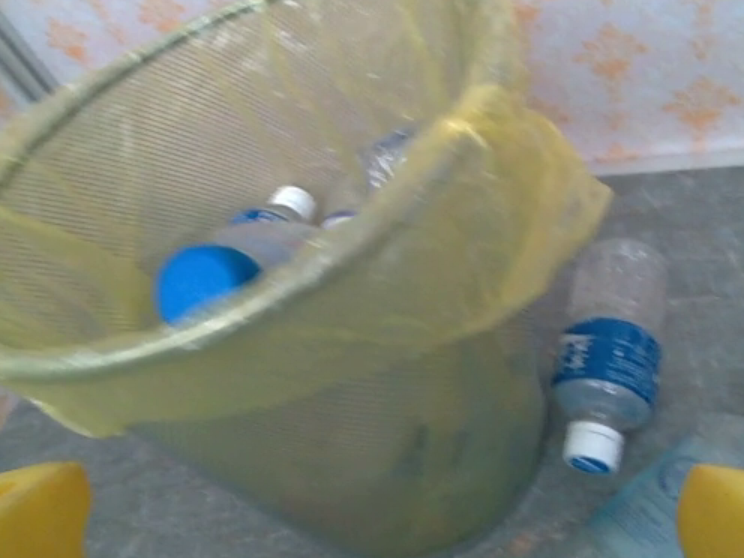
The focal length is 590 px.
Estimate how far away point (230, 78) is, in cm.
36.3
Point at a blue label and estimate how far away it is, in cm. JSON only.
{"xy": [603, 348], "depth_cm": 36.3}
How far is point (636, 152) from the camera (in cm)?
57.3
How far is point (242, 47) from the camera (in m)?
0.354
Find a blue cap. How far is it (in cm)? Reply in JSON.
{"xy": [203, 273], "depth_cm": 17.5}
